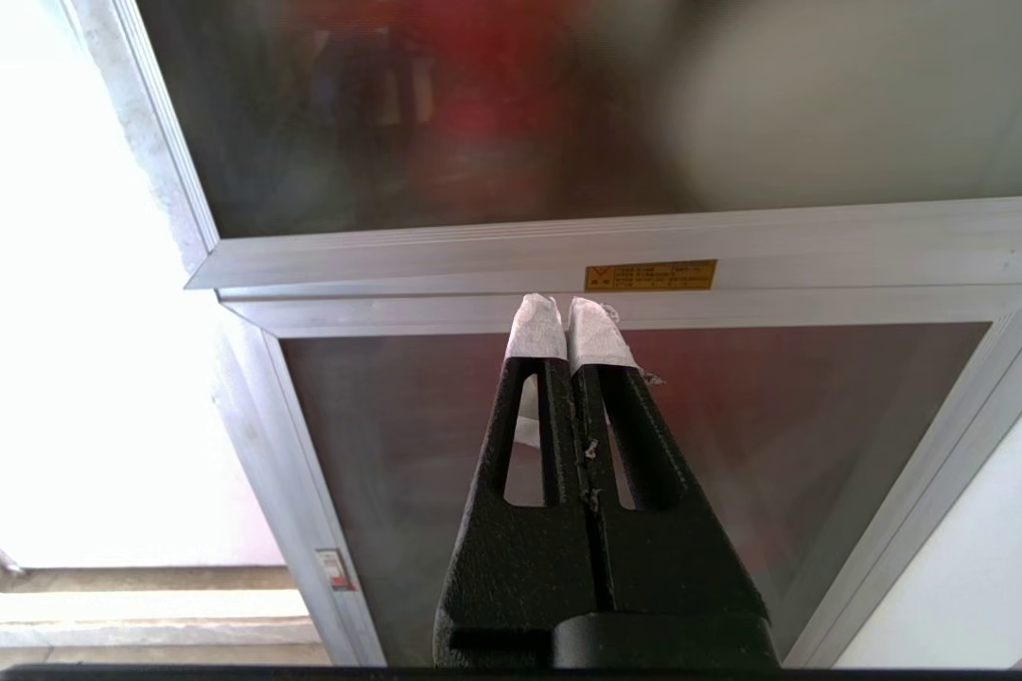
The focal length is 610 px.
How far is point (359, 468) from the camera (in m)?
0.562
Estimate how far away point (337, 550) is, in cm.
64.3
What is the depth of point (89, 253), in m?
0.663
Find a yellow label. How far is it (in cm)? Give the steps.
Pixel: (687, 275)
Edge pixels: (584, 280), (714, 274)
Span in pixels = sqrt((714 - 584)**2 + (280 - 274)**2) = 130 px
Actual span ~ 9.0 cm
Distance = focal length * actual span / span in pixels = 610 * 9.0 / 130 = 42.2 cm
